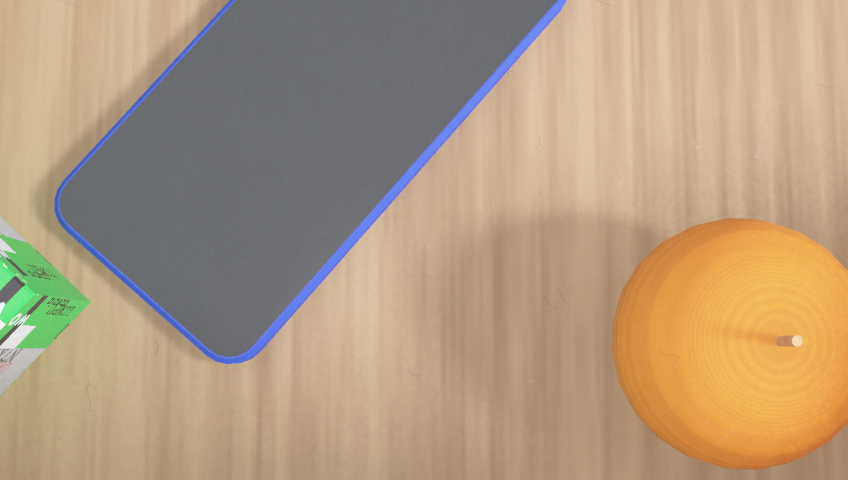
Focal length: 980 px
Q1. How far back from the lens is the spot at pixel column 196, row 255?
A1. 28.2 cm

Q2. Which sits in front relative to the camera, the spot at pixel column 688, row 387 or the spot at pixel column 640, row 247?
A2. the spot at pixel column 688, row 387

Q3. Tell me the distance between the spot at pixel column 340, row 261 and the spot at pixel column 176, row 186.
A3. 5.2 cm

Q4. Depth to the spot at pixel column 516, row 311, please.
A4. 29.0 cm

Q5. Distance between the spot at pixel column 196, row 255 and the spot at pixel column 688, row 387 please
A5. 14.0 cm

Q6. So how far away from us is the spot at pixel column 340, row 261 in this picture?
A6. 29.1 cm

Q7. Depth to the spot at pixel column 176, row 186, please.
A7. 28.4 cm

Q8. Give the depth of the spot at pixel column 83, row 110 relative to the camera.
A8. 29.5 cm

